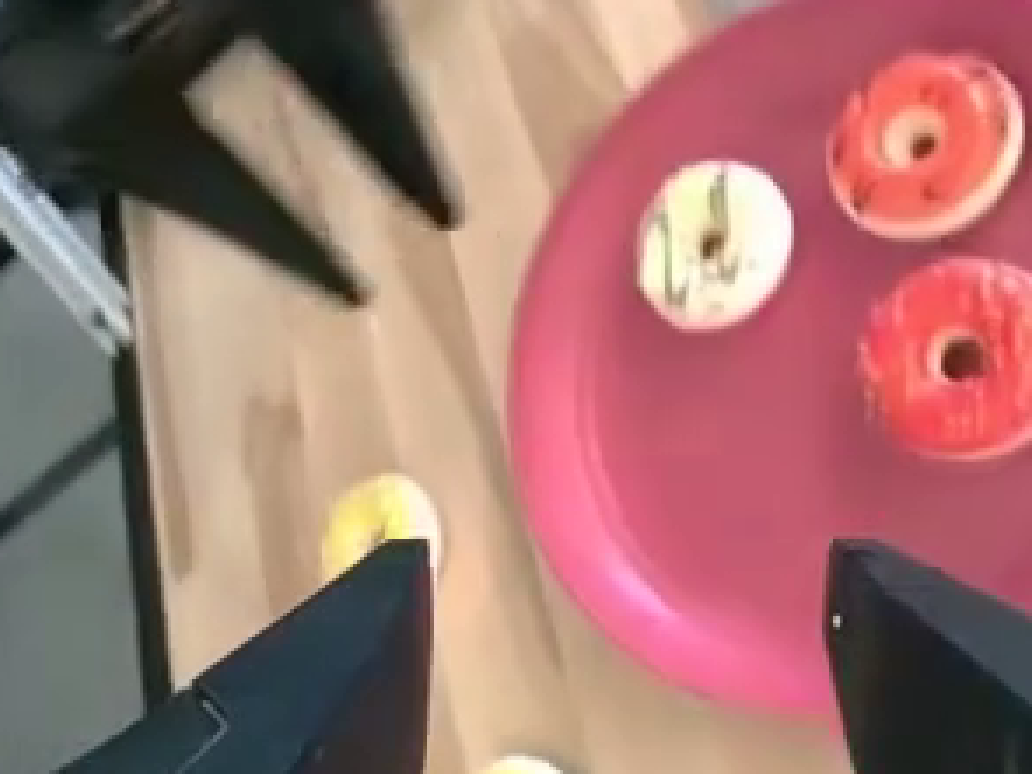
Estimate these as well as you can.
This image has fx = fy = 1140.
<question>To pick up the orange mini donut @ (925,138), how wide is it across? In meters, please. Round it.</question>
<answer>Around 0.05 m, I'd say.</answer>
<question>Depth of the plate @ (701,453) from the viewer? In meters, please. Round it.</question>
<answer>Approximately 0.33 m.</answer>
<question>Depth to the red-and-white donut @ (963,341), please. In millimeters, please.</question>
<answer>Somewhere near 274 mm.</answer>
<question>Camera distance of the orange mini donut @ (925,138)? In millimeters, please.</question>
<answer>The camera is 294 mm from the orange mini donut @ (925,138).</answer>
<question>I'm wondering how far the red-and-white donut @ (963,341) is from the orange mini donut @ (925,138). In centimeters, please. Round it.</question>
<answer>My estimate is 6 cm.</answer>
